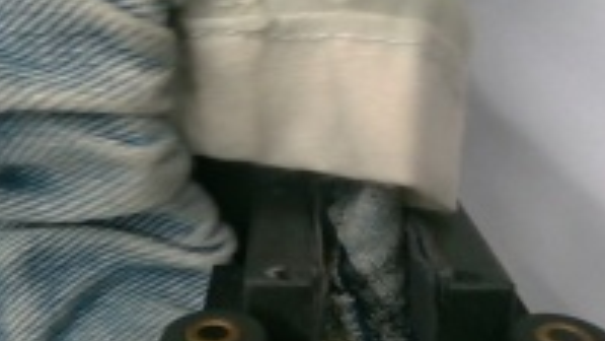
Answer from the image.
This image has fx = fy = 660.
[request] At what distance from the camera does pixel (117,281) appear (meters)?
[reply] about 0.091 meters
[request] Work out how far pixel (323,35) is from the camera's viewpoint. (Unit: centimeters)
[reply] about 8.6 centimeters
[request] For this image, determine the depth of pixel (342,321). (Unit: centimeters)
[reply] about 9.1 centimeters
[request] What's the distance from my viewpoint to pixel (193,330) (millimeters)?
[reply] about 69 millimeters
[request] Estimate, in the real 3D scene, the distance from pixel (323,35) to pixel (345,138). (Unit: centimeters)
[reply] about 1.4 centimeters
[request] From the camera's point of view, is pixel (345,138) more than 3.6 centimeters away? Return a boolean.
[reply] true
